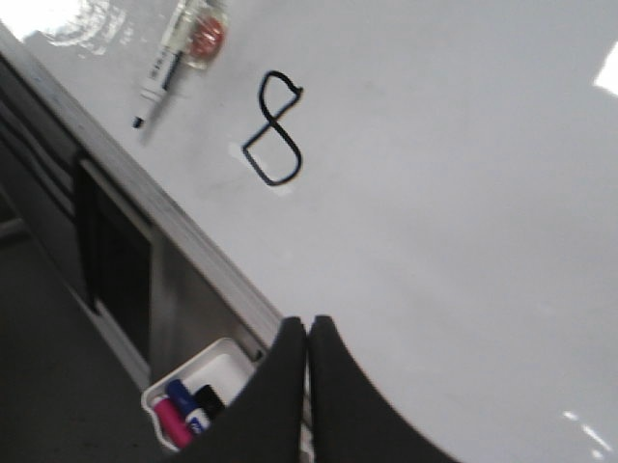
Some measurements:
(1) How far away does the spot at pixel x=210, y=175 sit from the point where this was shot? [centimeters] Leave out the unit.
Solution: 30.5
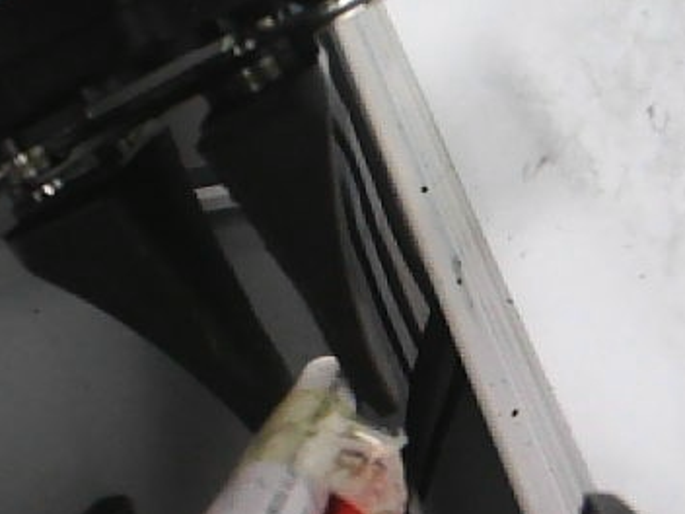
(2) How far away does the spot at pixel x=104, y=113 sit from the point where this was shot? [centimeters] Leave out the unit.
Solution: 15.8
